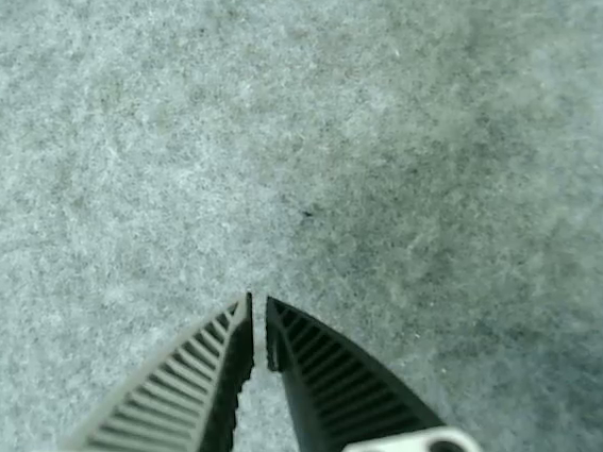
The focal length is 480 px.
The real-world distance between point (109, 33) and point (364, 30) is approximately 88 mm.
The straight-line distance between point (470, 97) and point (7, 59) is 161 mm.
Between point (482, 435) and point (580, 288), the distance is 48 mm.
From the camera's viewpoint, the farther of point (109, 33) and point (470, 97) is point (109, 33).
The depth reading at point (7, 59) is 175 mm.
